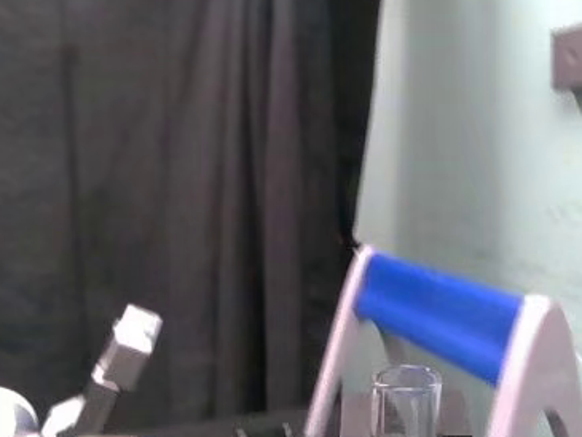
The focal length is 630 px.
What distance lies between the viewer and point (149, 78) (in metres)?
1.310

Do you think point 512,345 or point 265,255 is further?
point 265,255

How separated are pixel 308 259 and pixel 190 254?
12.86 inches

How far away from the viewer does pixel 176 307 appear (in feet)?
4.367

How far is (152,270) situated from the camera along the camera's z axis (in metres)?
1.351

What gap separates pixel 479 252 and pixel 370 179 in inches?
18.50

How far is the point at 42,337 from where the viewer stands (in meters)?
1.345

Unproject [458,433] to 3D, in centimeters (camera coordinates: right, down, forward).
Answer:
(4.2, 5.3, 15.5)

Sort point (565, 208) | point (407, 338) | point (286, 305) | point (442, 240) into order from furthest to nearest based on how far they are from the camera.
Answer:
point (442, 240), point (286, 305), point (565, 208), point (407, 338)

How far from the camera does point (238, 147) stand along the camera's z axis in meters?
1.196

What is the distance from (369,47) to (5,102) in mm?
743

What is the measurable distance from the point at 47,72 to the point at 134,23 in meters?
0.196

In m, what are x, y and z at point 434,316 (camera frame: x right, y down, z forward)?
(0.128, 0.088, 0.554)

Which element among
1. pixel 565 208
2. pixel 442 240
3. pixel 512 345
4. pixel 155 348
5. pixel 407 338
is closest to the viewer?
pixel 512 345

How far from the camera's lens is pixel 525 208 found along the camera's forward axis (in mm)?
996

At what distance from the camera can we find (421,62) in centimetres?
130.1

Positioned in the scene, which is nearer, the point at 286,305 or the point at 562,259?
the point at 562,259

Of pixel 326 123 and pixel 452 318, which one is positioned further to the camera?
pixel 326 123

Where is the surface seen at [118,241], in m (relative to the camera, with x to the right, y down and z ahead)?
(-0.349, 0.046, 1.339)

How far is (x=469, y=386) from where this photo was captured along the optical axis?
1147 millimetres

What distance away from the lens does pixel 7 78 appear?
1.281 meters

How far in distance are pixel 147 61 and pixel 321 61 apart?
406 millimetres

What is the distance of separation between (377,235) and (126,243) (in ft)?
1.874
